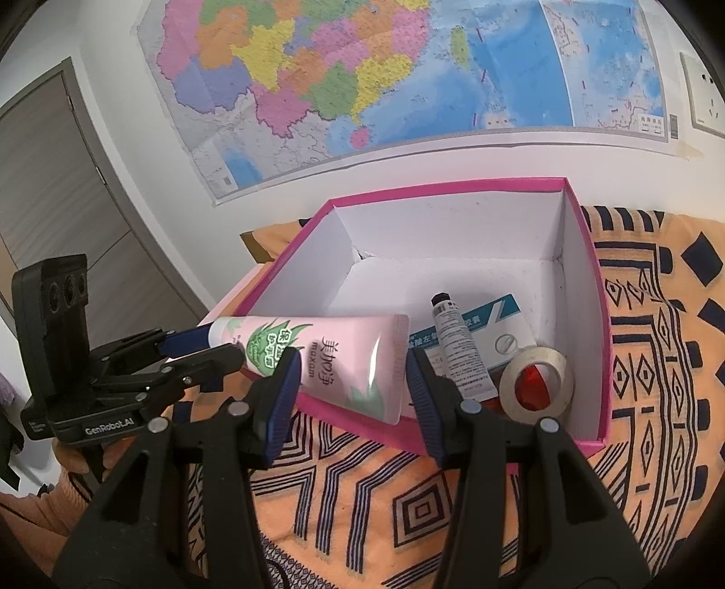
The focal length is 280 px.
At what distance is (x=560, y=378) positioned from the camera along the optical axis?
0.148m

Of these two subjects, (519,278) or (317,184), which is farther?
(317,184)

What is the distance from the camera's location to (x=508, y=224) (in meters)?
0.264

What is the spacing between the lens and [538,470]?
0.161ft

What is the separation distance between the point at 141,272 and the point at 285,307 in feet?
4.029

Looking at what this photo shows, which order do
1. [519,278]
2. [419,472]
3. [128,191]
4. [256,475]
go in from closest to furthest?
[419,472] < [256,475] < [519,278] < [128,191]

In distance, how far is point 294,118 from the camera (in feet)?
1.217

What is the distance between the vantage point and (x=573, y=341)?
0.557ft

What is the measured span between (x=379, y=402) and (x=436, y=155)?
299mm

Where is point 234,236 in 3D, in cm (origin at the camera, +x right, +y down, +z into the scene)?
(-33.6, -13.9, 74.2)

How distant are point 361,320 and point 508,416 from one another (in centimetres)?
13.1

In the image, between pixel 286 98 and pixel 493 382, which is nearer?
pixel 493 382

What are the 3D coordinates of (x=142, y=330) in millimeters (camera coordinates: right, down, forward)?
(-1030, 223, 1083)

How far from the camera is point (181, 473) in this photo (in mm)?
57

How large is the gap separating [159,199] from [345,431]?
1137 mm

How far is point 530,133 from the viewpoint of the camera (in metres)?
0.222

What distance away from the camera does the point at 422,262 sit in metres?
0.355
